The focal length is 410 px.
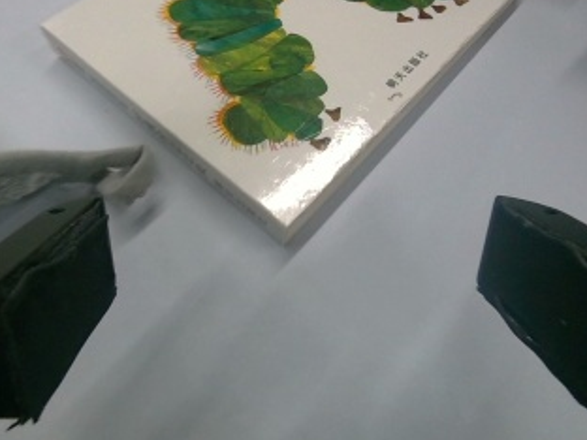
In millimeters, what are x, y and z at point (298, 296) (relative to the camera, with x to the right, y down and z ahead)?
(1, 25, 134)

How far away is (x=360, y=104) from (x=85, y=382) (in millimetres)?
132

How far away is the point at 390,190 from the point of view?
0.504 ft

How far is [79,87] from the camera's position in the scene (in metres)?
0.162

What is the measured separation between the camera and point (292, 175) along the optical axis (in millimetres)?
140

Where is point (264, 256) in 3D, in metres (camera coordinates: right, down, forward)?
(-0.010, 0.012, 0.139)

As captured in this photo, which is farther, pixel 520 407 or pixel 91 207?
pixel 520 407

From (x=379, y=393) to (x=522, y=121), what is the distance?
0.409 feet

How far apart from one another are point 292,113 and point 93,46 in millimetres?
86

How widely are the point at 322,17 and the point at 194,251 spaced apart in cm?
11.4

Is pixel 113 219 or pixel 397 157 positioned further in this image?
pixel 397 157

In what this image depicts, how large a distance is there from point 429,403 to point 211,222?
90 mm

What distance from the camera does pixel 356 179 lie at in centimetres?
15.4

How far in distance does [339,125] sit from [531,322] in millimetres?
93

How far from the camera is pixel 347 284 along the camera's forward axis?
137 millimetres

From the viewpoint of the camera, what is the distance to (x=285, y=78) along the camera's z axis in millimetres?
158

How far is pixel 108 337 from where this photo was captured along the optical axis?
0.405 ft

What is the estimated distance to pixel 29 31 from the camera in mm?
173

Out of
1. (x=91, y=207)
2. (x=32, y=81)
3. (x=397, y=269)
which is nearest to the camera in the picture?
(x=91, y=207)

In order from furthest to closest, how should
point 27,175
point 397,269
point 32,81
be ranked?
point 32,81 > point 397,269 > point 27,175

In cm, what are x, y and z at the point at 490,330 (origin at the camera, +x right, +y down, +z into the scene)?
(6.3, 3.6, 13.5)

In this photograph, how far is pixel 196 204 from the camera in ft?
0.475

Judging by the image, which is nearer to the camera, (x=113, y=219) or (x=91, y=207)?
(x=91, y=207)
